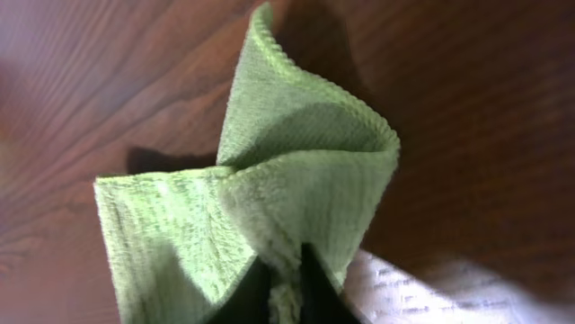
What is the current distance between the fingertips and the green cloth @ x=290, y=192? Measure in millimetres. Answer in JSON. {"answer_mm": 25}
